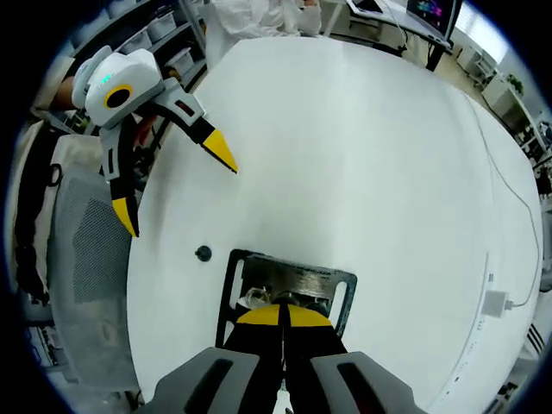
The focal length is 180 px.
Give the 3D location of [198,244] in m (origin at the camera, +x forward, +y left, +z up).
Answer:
(0.200, 0.102, -0.030)

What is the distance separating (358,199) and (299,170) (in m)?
0.075

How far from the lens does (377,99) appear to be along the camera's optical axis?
0.219 meters

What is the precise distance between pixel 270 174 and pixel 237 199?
48 millimetres

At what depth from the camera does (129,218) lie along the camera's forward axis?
142 mm

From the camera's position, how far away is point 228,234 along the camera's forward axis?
0.199 meters

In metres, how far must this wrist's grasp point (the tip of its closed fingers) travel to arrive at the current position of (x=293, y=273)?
0.026

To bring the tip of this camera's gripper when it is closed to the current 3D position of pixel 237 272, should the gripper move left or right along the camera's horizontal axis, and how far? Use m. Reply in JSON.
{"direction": "left", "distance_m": 0.055}

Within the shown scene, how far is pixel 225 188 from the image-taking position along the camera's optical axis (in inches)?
8.28

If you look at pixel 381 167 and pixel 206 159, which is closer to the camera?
pixel 381 167

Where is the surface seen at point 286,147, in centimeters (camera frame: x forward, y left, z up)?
(21.4, -0.3, 9.0)

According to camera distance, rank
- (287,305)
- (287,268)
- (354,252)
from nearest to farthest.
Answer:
(287,305)
(287,268)
(354,252)

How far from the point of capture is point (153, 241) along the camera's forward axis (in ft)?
0.683

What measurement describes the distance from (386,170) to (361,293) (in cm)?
15.0

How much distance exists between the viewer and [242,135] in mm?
224

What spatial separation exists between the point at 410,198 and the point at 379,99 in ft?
0.565

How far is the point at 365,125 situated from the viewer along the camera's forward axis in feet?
0.692

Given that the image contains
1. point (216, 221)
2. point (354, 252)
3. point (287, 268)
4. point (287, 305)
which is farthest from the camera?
point (216, 221)

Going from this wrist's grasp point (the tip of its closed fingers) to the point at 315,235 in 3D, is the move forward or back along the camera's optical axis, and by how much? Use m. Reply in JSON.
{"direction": "forward", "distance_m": 0.065}

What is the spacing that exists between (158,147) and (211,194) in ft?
0.533

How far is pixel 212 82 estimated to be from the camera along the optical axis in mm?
262

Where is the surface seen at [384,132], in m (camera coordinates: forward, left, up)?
(0.206, -0.139, 0.122)

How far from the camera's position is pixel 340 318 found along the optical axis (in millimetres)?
167

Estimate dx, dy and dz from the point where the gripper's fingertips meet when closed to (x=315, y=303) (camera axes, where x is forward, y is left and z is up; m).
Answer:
(0.007, -0.020, -0.004)

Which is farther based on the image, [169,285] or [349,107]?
[349,107]

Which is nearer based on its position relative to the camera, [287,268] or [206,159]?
[287,268]

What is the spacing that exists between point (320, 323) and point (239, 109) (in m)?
0.284
